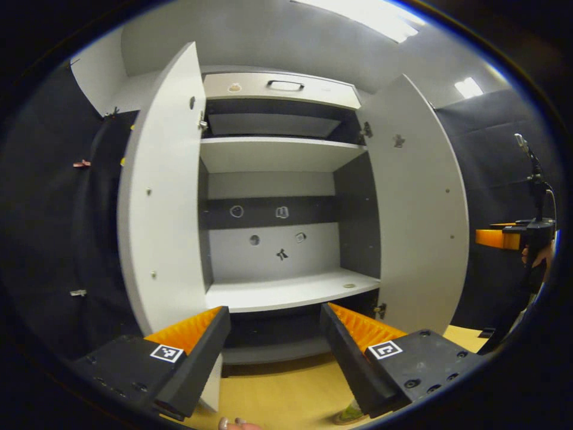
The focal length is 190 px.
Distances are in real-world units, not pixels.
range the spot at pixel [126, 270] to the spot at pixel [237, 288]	44 centimeters
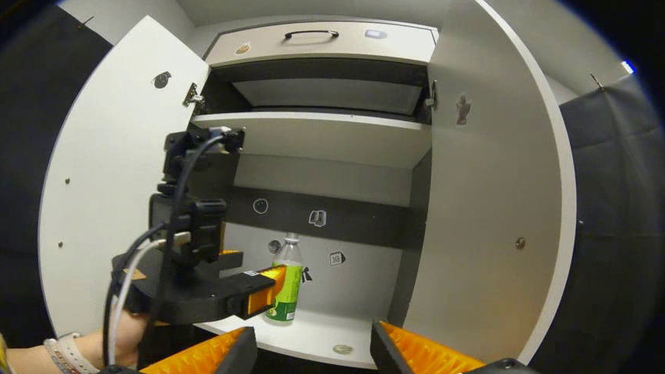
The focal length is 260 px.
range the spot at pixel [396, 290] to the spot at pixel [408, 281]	11 centimeters
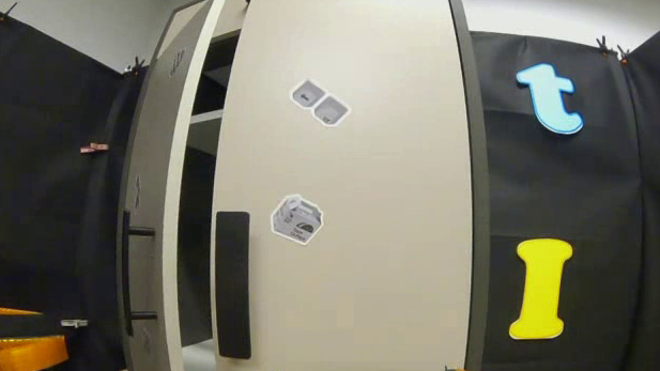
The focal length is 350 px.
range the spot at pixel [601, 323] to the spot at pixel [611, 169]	49 centimeters
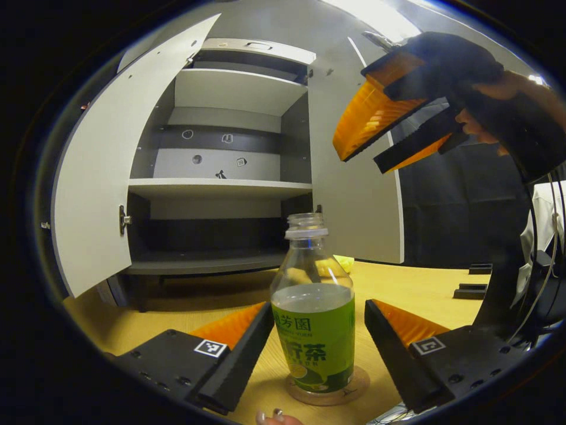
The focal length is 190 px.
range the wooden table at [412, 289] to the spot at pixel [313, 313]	45 centimeters
